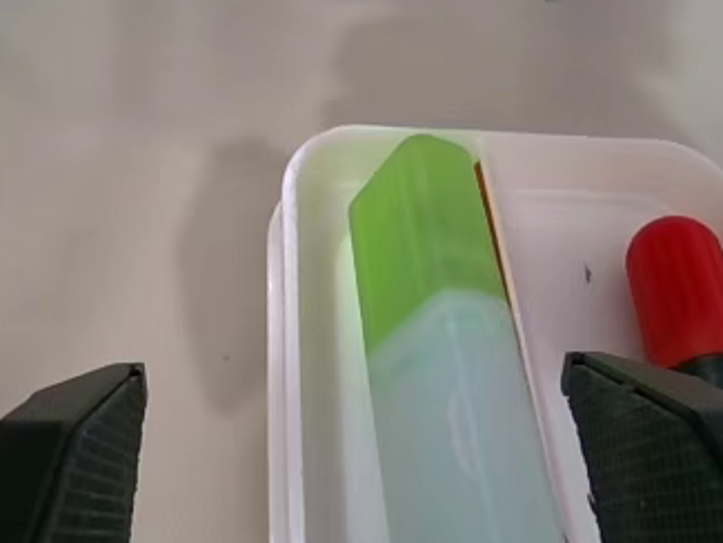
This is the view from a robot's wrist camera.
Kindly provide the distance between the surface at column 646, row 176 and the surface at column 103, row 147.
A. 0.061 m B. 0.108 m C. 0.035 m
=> B. 0.108 m
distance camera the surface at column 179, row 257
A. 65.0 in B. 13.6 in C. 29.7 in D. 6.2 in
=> D. 6.2 in
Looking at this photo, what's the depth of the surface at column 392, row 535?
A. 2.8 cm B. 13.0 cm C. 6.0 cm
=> B. 13.0 cm
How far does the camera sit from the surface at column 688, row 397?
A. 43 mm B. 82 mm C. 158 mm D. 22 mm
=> B. 82 mm
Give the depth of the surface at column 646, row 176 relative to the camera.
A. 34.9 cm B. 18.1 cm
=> B. 18.1 cm
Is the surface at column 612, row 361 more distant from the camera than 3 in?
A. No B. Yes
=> B. Yes
